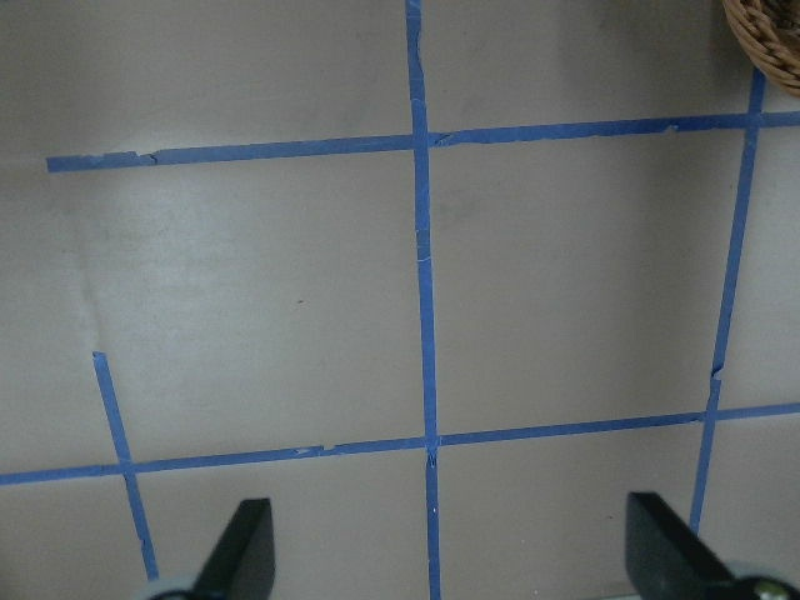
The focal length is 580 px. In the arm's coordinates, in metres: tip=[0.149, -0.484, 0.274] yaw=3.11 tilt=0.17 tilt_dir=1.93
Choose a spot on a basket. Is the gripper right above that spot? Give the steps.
Basket: at (765, 25)
Where the gripper would land: (393, 277)
Error right in the picture ~ 0.207 m
Error up in the picture ~ 0.155 m
Picture right, in the arm's axes = (cos(yaw), sin(yaw)) = (cos(3.11), sin(3.11)) = (-1.000, 0.032)
Picture up, in the arm's axes = (-sin(yaw), cos(yaw)) = (-0.032, -1.000)
Move = error right * picture right + error up * picture up = 0.207 * (-1.000, 0.032) + 0.155 * (-0.032, -1.000) = (-0.212, -0.148) m
New position = tip + move = (0.149, -0.484) + (-0.212, -0.148) = (-0.063, -0.632) m
Length of the move = sqrt((-0.212)**2 + (-0.148)**2) = 0.259 m
Lined up (within 0.02 m)? 0.259 >= 0.02, so no
